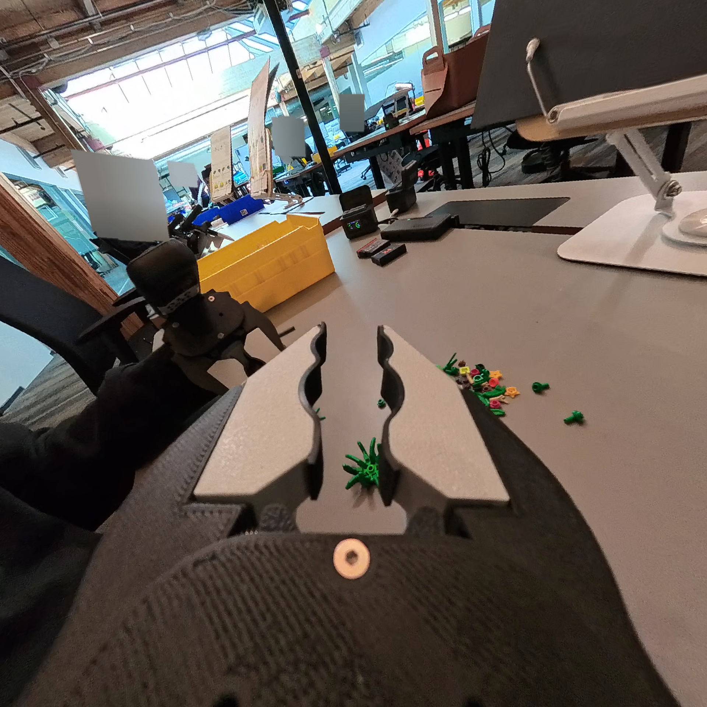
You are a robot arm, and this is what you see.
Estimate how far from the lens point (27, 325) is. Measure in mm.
Around 868 millimeters.
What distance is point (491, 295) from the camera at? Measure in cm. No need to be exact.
Around 34 centimeters.
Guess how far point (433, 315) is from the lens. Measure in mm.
Around 351 millimeters.
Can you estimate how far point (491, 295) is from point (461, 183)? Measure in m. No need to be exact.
Around 2.50 meters.
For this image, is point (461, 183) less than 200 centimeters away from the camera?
No.
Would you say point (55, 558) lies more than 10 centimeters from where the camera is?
Yes.
